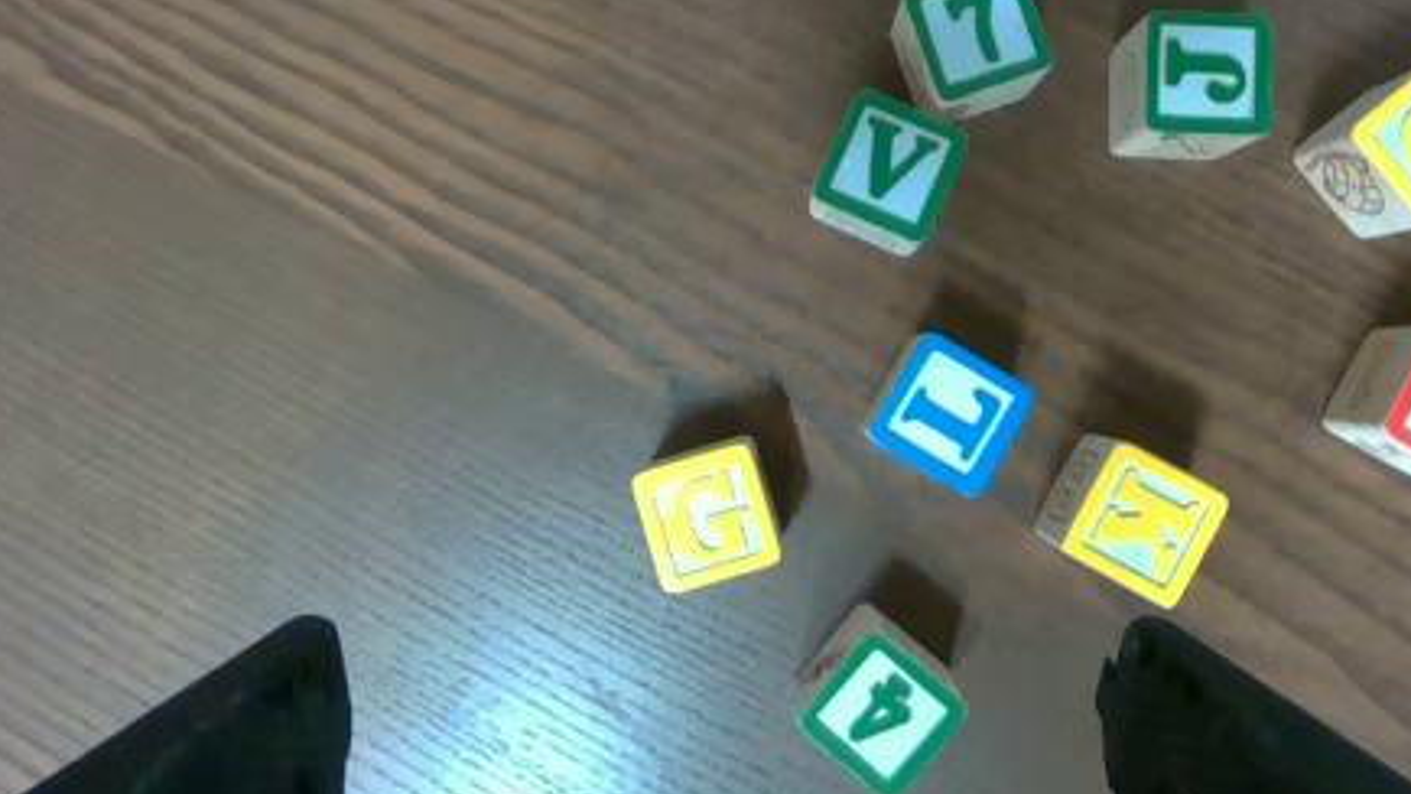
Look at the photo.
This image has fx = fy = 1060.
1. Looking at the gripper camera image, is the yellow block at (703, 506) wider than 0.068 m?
no
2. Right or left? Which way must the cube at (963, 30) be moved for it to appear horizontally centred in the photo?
left
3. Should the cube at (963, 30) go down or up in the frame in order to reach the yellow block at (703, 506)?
down
